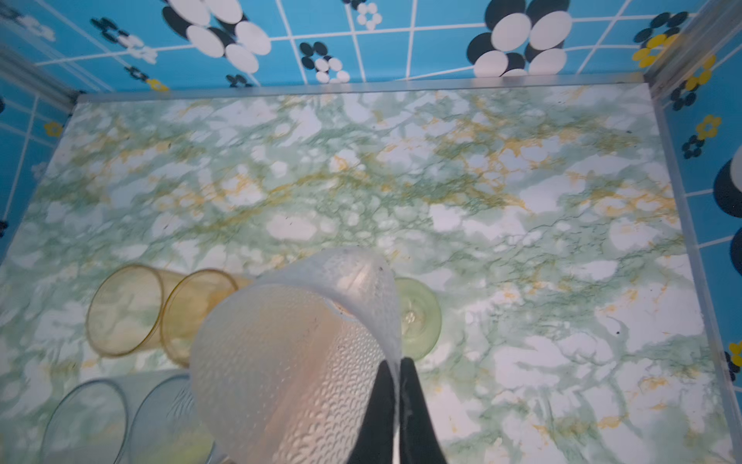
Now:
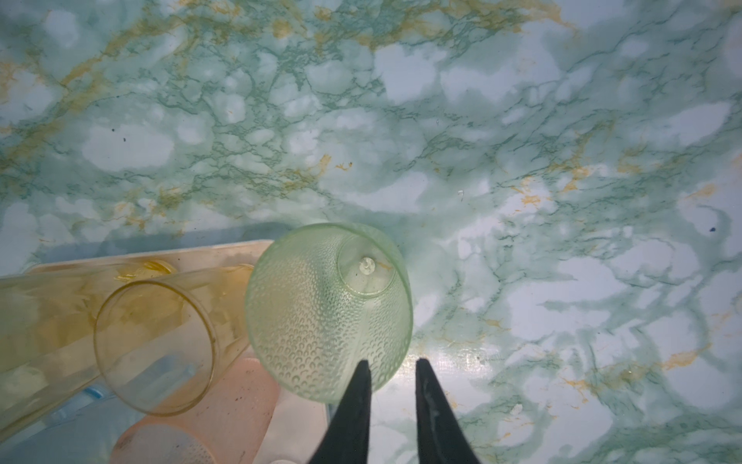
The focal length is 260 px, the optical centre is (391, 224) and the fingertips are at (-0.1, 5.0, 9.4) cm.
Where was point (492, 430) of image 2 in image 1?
[480, 457]
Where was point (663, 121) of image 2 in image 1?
[581, 265]
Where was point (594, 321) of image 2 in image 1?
[549, 382]
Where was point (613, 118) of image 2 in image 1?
[554, 259]
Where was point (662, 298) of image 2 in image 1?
[592, 373]
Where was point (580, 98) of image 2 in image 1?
[535, 245]
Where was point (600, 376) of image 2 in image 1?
[555, 425]
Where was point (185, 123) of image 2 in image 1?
[325, 221]
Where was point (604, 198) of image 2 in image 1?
[551, 302]
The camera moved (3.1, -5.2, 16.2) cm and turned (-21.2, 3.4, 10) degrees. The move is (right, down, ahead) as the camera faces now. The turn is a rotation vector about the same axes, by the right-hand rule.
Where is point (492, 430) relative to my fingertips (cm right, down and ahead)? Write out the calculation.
Match in image 1: (480, 457)
Lens distortion: small
With the camera's turn undone = (480, 457) rotated by (21.2, -3.4, -10) degrees = (471, 307)
Parallax in y = 307 − 430 = -123 px
Pixels from centre = 307 − 224 = 83 px
Depth = (focal length × move down − pixels from centre × move ahead) ÷ parallax = (260 × (-5.2) − 83 × 16.2) ÷ (-123) = (-1352 − 1344.6) ÷ (-123) = -2696.6 ÷ (-123) = 21.9 cm
Right of the camera ≈ 8.4 cm
Down from the camera ≈ 16.3 cm
From the fingertips = (right, down, depth) − fingertips = (8.4, 16.3, 21.9) − (-0.1, 5.0, 9.4) = (8.5, 11.3, 12.5) cm
Between the fingers? no
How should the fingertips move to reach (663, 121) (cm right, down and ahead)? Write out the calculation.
Match in image 1: (581, 265)
Lens distortion: small
With the camera's turn undone = (581, 265) rotated by (21.2, -3.4, -10) degrees = (560, 136)
Parallax in x = 560 − 663 = -103 px
Pixels from centre = 560 − 391 = 169 px
Depth = (focal length × move right − pixels from centre × move ahead) ÷ parallax = (260 × 3.1 − 169 × 16.2) ÷ (-103) = (806 − 2737.8) ÷ (-103) = -1931.8 ÷ (-103) = 18.8 cm
Right of the camera ≈ 19.7 cm
Down from the camera ≈ -7.0 cm
From the fingertips = (right, down, depth) − fingertips = (19.7, -7.0, 18.8) − (-0.1, 5.0, 9.4) = (19.8, -12.0, 9.4) cm
Between the fingers? no
